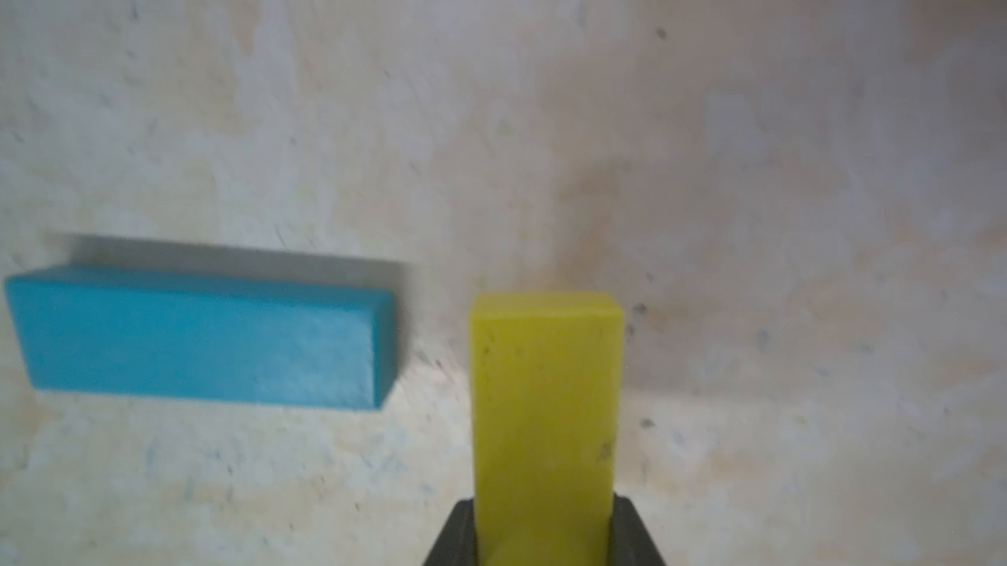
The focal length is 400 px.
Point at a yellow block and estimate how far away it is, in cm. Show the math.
Pixel: (560, 460)
Edge pixels: (474, 454), (614, 452)
Size in the image = sqrt((614 - 474)**2 + (454 - 452)**2) = 140 px
True size ~ 2.7 cm
Depth = focal length * true size / size in the image = 400 * 2.7 / 140 = 7.7 cm
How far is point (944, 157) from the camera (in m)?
0.11
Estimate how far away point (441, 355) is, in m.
0.12
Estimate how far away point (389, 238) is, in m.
0.11
